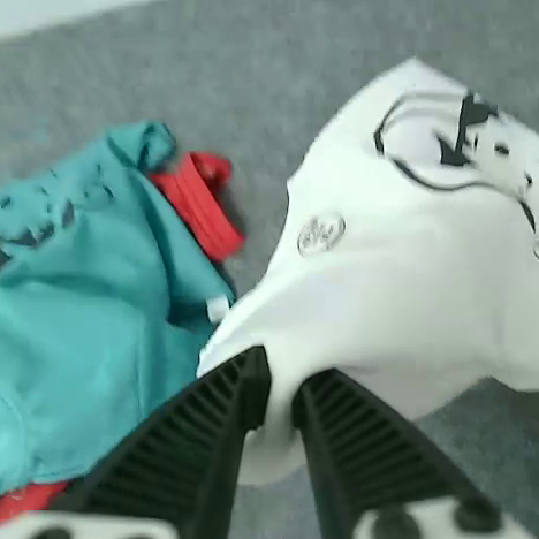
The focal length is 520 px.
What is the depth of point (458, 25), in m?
0.37
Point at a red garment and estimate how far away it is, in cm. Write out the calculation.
Position in the image: (196, 200)
Edges: (180, 159), (242, 243)
Size in the image = √((242 − 180)² + (243 − 159)²) = 104 px
Physical size ≈ 6.8 cm
Distance from the camera = focal length × physical size ÷ size in the image = 520 × 6.8 ÷ 104 = 34.0 cm
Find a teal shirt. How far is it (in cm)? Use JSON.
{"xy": [52, 306], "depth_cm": 26.4}
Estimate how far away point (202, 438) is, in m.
0.10
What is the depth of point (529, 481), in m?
0.28
